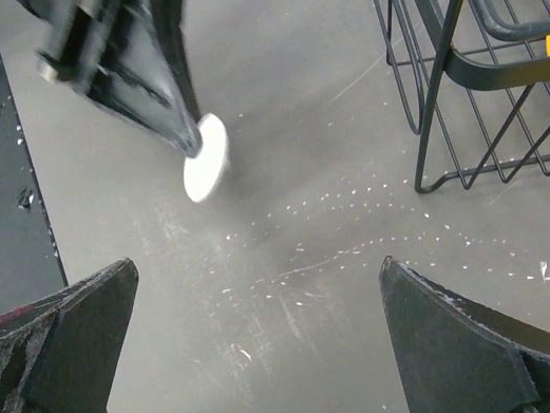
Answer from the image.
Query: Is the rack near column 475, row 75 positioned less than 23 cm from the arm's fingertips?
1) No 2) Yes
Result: 2) Yes
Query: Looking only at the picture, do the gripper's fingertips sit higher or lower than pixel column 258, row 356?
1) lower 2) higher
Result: 2) higher
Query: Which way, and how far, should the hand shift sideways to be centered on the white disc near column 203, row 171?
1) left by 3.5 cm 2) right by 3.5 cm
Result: 1) left by 3.5 cm
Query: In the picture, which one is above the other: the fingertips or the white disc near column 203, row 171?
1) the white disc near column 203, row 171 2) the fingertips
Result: 1) the white disc near column 203, row 171
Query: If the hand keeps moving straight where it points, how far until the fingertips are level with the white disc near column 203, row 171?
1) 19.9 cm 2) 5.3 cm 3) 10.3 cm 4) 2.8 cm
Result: 3) 10.3 cm
